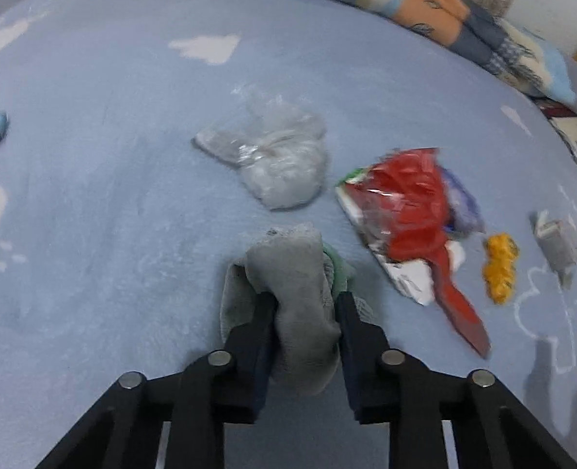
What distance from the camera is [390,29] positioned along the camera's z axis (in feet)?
1.534

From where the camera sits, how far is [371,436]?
0.400 ft

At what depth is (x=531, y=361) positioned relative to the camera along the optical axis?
0.546 feet

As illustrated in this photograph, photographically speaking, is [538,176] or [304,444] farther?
[538,176]

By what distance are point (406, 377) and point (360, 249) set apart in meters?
0.116

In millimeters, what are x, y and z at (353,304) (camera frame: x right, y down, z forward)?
(24, 27, 109)

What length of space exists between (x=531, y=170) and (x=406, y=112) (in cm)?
25.2

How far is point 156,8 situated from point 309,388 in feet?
1.540

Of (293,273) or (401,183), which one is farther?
(401,183)

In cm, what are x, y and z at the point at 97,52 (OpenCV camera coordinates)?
(-20.8, -18.9, 22.3)

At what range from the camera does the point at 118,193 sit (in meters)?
0.156

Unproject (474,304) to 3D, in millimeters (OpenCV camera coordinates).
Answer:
(133, 52, 180)

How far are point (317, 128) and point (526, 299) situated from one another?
0.775 ft

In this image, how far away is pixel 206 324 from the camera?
135 mm

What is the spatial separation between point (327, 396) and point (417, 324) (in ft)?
0.235

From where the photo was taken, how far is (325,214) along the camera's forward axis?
7.27 inches

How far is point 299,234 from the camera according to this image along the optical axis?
125mm

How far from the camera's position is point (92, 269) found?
13.1 centimetres

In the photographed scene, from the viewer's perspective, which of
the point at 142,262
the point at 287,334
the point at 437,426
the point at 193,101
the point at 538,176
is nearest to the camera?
the point at 437,426

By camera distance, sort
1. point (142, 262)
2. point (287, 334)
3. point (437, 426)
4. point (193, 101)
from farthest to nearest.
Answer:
point (193, 101) > point (142, 262) > point (287, 334) > point (437, 426)

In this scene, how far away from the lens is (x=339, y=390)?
0.435 feet

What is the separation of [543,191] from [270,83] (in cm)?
40.5

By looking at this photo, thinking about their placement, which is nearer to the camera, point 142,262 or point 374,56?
point 142,262
